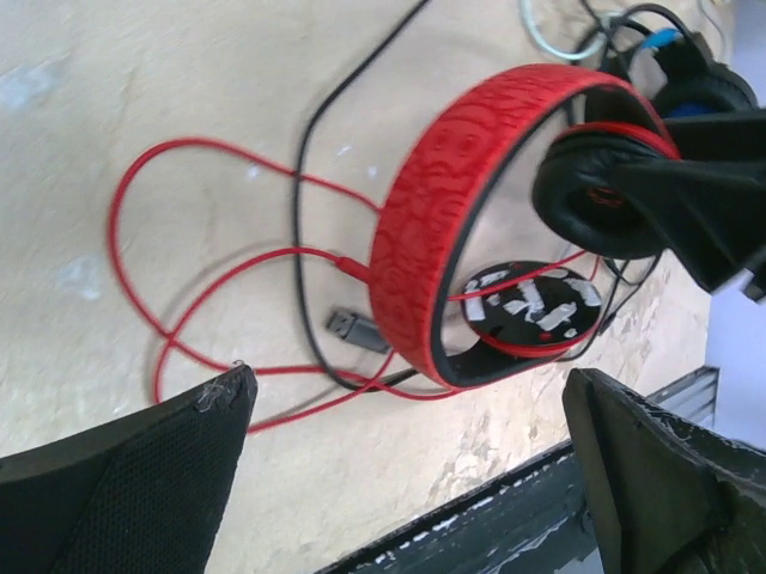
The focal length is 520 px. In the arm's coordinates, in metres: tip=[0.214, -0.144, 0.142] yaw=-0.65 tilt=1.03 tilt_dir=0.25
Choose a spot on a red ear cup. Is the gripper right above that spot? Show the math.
Red ear cup: pixel (583, 208)
Where the gripper would land: (222, 325)
Offset right in the picture ≈ 0.167 m
Offset up in the picture ≈ 0.059 m
Picture right, in the arm's axes = (cos(yaw), sin(yaw)) = (cos(-0.65), sin(-0.65)) = (0.796, -0.605)
Picture up, in the arm's axes = (-sin(yaw), cos(yaw)) = (0.605, 0.796)
Move = offset right * picture right + offset up * picture up = 0.167 * (0.796, -0.605) + 0.059 * (0.605, 0.796) = (0.169, -0.054) m
New position = tip + move = (0.214, -0.144) + (0.169, -0.054) = (0.383, -0.198) m
Distance to move = sqrt(0.169^2 + (-0.054)^2) = 0.177 m
Lined up (within 0.02 m)? 0.177 >= 0.02, so no
